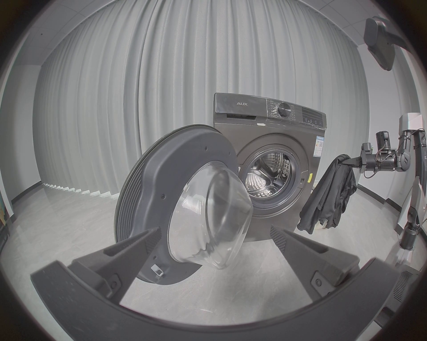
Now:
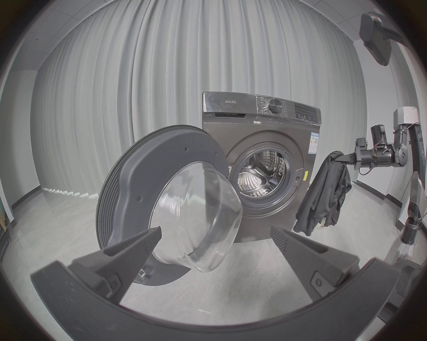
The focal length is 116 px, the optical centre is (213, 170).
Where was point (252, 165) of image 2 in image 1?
[257, 166]
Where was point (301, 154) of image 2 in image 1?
[307, 157]
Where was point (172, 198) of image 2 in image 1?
[193, 196]
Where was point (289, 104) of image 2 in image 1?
[297, 108]
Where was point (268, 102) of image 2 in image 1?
[277, 105]
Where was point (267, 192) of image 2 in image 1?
[272, 193]
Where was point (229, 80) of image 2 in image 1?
[236, 82]
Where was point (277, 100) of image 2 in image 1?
[286, 103]
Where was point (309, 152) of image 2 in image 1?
[314, 155]
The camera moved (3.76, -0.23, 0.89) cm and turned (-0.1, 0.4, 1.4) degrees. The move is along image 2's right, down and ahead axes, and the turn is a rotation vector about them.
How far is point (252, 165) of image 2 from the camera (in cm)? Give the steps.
Same point in image 1: (257, 166)
Lens distortion: small
With the camera's turn undone = (257, 166) rotated by (0.1, -0.4, -1.4) degrees = (256, 165)
Shift in x = 256 − 252 = 4 px, too small to triangulate
Depth ≈ 81.5 cm
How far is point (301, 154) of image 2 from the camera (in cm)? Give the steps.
Same point in image 1: (307, 157)
Lens distortion: too large to triangulate
Depth ≈ 49.3 cm
